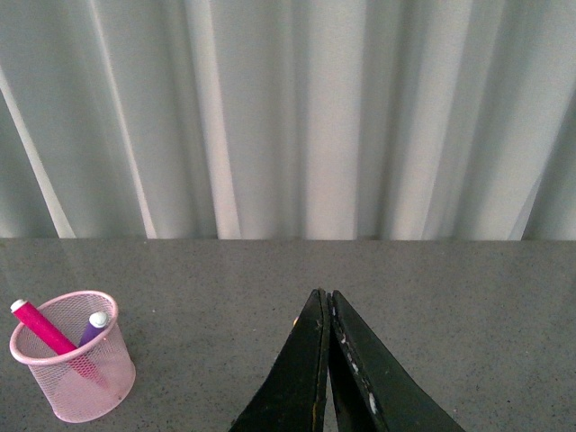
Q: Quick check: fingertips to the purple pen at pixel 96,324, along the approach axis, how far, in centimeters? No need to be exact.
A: About 15 cm
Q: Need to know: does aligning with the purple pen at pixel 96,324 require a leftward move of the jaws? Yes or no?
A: Yes
